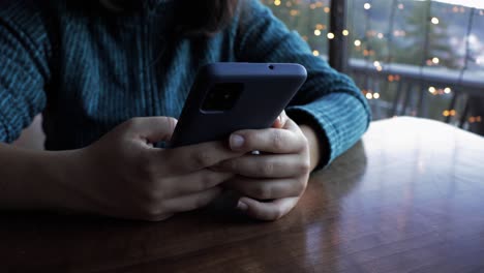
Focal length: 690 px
Operator: I need to know if the phone camera module near (222, 96) is closer than 0.3 metres to the camera.
Options: Yes | No
Robot: No
Operator: I need to know if the smartphone near (236, 99) is closer than 0.3 metres to the camera.
Options: Yes | No
Robot: No
Operator: I need to know if the point at (59, 0) is closer than 0.52 metres to the camera.
Options: No | Yes
Robot: No
Operator: I need to know if the point at (19, 97) is closer than 0.28 metres to the camera.
Options: No | Yes
Robot: No
Operator: I need to know if the point at (478, 206) is closer than 0.25 metres to the camera.
Options: Yes | No
Robot: No
